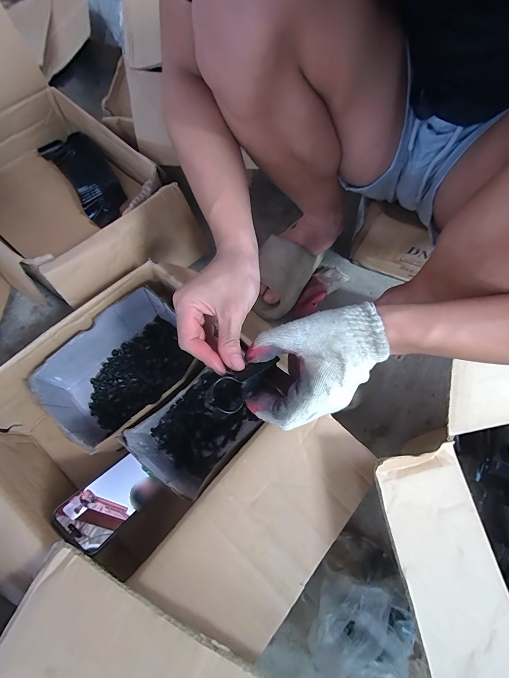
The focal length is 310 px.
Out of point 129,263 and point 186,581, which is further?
point 129,263

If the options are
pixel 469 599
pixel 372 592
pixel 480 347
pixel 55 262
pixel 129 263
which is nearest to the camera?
pixel 480 347

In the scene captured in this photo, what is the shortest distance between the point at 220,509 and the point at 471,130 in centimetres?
51.4

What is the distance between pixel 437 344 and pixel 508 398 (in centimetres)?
19.6

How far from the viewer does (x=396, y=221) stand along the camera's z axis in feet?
1.66

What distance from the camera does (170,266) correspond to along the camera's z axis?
1.477 feet

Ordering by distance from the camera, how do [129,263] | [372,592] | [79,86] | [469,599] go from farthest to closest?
[79,86] > [129,263] > [372,592] > [469,599]

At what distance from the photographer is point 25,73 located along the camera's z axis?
0.59m

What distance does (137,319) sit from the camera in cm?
50.9

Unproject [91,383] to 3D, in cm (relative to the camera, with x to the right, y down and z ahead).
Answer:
(-26.7, 7.3, 50.2)

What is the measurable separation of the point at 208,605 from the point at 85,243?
1.614 ft

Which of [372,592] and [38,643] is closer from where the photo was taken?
[38,643]

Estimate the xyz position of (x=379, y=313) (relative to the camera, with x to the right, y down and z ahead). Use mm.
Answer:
(114, -23, 278)

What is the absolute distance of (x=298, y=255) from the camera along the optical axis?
536 mm

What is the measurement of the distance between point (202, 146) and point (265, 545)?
1.420 ft

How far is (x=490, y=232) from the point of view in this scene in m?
0.25

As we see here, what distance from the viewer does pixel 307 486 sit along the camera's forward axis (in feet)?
1.13

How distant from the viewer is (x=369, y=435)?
0.51 metres

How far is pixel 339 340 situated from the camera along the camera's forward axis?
26.9cm

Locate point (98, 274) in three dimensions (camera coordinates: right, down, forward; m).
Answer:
(-0.250, -0.104, 0.488)

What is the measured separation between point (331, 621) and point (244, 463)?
0.19 m

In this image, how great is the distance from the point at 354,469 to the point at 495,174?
318mm

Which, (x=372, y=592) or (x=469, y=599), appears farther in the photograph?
(x=372, y=592)
